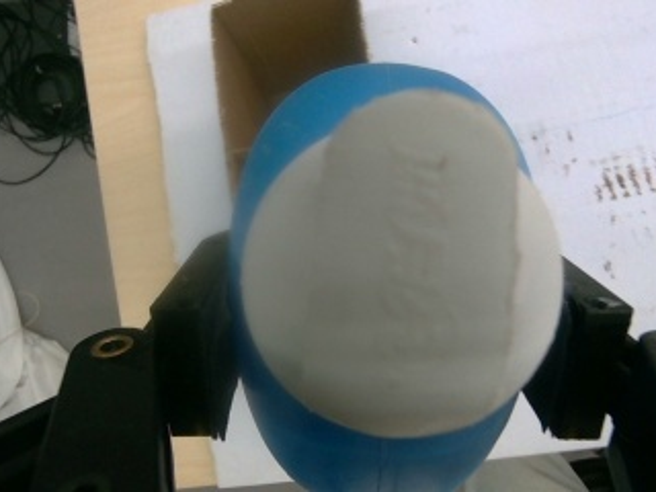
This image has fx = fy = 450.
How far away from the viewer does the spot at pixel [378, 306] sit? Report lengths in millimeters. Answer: approx. 65 mm
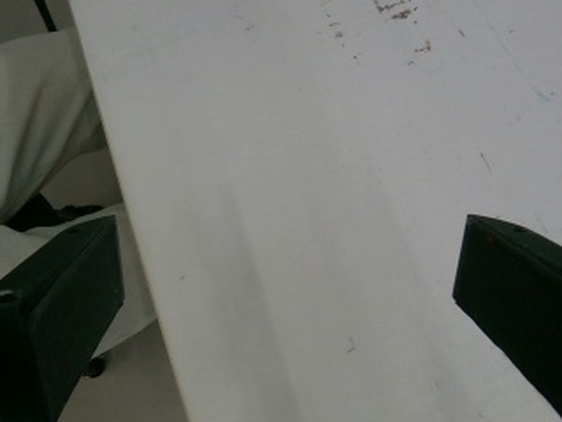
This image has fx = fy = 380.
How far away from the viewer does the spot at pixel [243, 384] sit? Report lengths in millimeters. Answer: approx. 216 mm
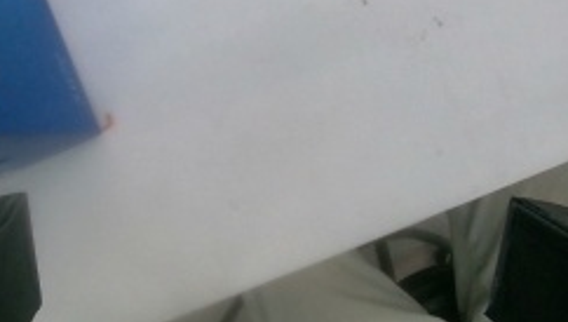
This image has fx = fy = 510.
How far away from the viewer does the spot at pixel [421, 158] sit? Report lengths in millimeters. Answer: approx. 367 mm
